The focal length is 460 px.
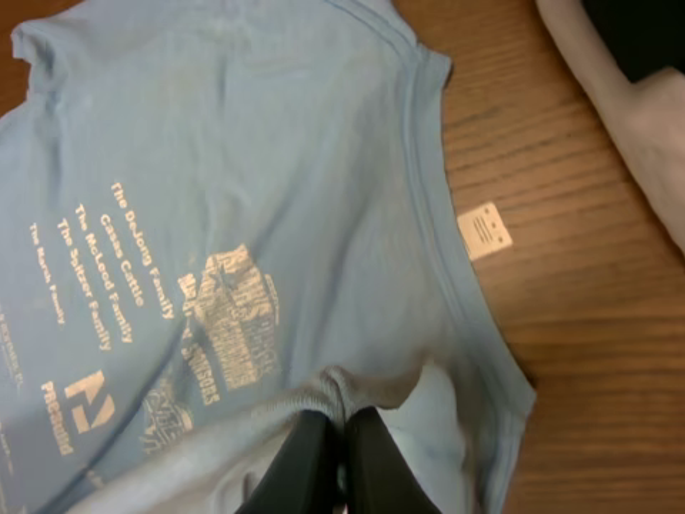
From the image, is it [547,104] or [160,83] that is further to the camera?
[160,83]

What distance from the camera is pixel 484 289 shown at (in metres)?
0.256

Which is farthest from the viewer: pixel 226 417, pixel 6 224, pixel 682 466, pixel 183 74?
pixel 6 224

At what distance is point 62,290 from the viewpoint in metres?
0.355

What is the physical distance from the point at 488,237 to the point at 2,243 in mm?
384

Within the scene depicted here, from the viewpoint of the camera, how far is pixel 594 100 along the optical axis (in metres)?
0.226

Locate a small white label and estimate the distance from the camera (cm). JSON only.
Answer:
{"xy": [485, 230], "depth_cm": 25.7}

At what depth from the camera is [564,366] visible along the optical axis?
241 millimetres

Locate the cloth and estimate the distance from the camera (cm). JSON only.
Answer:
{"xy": [201, 187], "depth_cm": 31.9}

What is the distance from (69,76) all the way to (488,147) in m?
0.330

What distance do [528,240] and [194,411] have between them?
0.238 meters

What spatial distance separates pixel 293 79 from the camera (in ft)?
0.986

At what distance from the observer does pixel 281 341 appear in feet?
0.964

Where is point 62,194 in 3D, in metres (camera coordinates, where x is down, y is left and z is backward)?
(-0.049, 0.221, -0.361)

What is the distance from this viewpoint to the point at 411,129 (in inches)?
10.77

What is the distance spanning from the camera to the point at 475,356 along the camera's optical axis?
0.836ft

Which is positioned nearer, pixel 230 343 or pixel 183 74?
pixel 230 343

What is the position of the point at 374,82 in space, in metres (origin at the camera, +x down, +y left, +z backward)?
(-0.107, -0.020, -0.283)

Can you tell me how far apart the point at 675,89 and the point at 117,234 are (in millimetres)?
342
